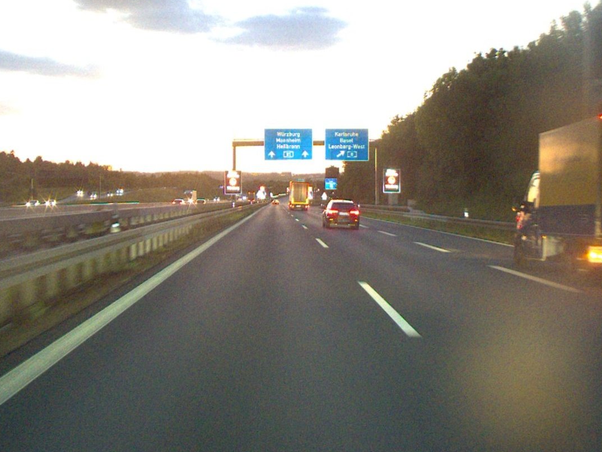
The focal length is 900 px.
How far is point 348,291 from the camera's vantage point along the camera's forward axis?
48.0 ft

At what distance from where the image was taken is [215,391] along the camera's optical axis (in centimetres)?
716

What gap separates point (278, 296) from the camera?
45.3 feet

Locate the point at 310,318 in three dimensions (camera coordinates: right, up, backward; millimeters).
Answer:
(116, -1094, -11277)

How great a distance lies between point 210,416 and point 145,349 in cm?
299

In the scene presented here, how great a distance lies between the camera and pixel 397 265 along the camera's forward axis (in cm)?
2060

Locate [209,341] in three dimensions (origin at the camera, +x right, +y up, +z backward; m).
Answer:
(-0.95, -1.14, -9.42)

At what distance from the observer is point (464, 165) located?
7263 centimetres

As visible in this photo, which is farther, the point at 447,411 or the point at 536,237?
the point at 536,237

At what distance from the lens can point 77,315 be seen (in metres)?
11.5

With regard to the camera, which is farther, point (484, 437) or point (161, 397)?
point (161, 397)

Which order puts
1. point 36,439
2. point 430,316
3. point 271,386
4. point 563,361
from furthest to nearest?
point 430,316 > point 563,361 > point 271,386 > point 36,439

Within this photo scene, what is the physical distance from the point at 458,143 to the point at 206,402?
2545 inches

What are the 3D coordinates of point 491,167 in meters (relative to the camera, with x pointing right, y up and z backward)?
(13.16, 3.85, -62.47)

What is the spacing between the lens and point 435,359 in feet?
28.5

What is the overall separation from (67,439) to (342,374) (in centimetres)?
286

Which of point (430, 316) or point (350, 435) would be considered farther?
point (430, 316)

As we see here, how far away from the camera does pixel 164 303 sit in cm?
1273

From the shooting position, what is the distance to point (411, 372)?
8.00 m

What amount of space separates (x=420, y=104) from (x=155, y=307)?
202 feet

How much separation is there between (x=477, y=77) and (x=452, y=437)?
75.1 m

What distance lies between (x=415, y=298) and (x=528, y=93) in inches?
1941

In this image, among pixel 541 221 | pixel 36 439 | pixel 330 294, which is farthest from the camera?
pixel 541 221
